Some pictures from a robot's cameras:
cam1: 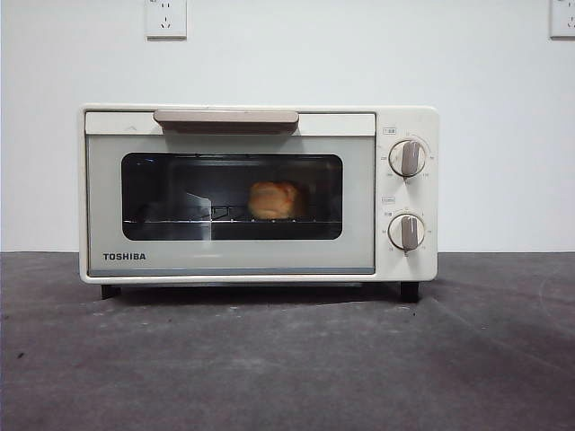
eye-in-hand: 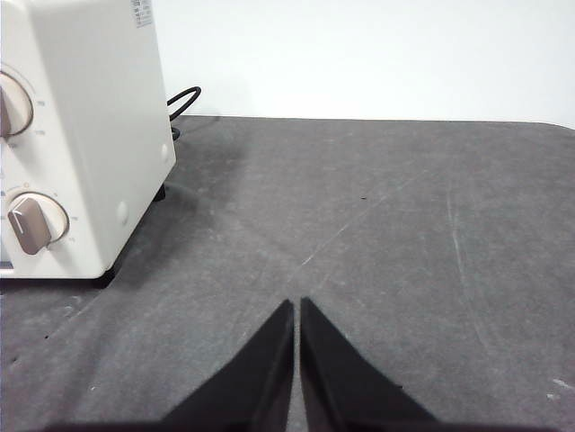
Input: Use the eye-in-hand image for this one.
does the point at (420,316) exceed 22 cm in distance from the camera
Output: Yes
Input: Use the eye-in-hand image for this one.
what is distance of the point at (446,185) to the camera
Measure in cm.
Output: 49.2 cm
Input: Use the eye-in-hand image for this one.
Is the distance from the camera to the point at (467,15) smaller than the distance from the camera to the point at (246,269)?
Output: No
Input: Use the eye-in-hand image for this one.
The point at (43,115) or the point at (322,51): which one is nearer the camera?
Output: The point at (43,115)
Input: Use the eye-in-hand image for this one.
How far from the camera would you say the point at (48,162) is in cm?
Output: 24.6 cm
